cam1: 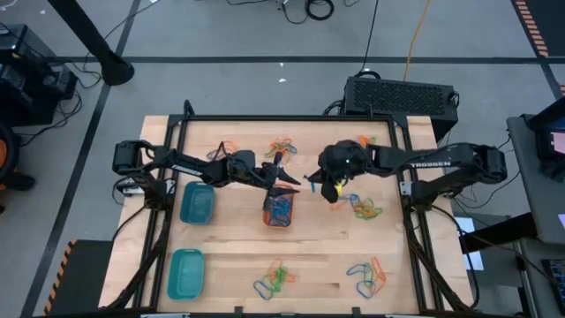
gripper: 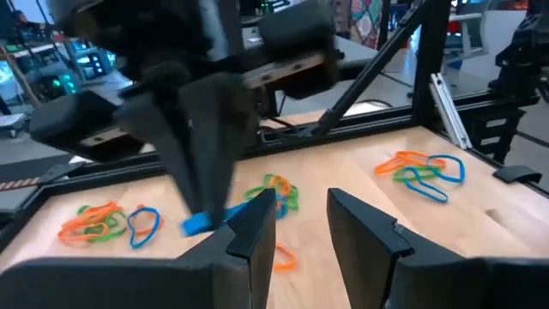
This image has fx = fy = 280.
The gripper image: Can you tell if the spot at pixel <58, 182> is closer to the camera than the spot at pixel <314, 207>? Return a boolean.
false
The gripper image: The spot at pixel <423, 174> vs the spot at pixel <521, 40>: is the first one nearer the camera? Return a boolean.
true
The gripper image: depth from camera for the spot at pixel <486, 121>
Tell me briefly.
58.6 cm.
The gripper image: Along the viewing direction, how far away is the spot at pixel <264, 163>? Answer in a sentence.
It's 50.5 cm away.
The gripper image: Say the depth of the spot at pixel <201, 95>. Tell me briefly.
Estimated at 14.6 cm.
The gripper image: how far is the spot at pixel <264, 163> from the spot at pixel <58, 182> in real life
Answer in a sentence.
The distance is about 36.7 cm.
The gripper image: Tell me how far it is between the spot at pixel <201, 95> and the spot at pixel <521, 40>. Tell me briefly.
Estimated: 69.1 cm.
